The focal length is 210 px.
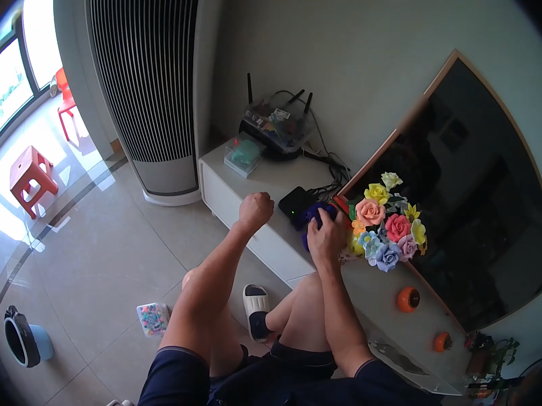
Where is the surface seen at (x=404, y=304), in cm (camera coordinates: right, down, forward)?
(43.6, 33.4, 51.6)

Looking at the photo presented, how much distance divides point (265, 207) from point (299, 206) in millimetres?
144

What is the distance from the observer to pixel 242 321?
2.588 ft

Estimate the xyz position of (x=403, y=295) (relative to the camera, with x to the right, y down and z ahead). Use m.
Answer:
(0.434, 0.306, 0.533)

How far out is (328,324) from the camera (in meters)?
0.405

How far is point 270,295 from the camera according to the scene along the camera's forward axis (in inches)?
32.74

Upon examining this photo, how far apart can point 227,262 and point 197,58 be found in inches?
18.50

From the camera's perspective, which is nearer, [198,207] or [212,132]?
[212,132]

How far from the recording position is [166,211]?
913 mm

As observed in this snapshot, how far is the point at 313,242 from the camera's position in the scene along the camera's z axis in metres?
0.444

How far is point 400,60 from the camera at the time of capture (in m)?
0.403

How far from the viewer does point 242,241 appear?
0.431m

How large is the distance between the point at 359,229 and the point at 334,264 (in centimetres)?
9.9

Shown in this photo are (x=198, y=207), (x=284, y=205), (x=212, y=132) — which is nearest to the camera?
(x=284, y=205)

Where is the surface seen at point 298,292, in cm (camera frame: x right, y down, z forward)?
(7.4, 24.1, 51.9)

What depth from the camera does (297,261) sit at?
77.0 cm

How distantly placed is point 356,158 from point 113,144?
1284mm

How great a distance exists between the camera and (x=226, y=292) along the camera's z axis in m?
0.371

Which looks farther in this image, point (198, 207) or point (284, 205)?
point (198, 207)

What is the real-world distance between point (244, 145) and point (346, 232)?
366 millimetres

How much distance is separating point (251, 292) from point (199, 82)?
80.3 cm

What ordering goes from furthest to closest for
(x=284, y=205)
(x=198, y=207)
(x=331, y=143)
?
(x=198, y=207), (x=331, y=143), (x=284, y=205)
